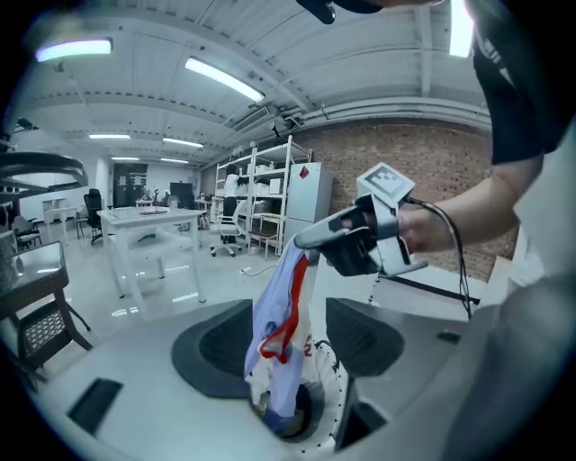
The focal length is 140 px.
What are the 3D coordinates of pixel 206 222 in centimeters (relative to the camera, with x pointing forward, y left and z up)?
(361.4, 247.2, 29.3)

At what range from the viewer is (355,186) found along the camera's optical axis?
6.778ft

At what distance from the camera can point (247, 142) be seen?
12.352ft

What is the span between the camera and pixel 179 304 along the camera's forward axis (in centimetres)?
90.0

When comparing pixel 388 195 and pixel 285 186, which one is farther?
pixel 285 186

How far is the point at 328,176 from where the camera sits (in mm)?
2059

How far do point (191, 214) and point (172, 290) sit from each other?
89.0 centimetres

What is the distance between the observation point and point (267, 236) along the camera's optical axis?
80.22 inches

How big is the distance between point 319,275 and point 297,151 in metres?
2.20

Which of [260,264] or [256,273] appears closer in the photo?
[256,273]

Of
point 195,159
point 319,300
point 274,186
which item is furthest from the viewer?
point 195,159

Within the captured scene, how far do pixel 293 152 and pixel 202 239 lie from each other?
2578 mm

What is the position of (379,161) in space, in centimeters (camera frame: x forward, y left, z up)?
(175.5, -139.0, 111.7)

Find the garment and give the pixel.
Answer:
(274,324)

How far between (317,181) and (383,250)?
6.099 feet

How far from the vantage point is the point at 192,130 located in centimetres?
286.8

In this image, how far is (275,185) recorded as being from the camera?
2.31 metres

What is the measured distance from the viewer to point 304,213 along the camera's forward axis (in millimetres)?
2012
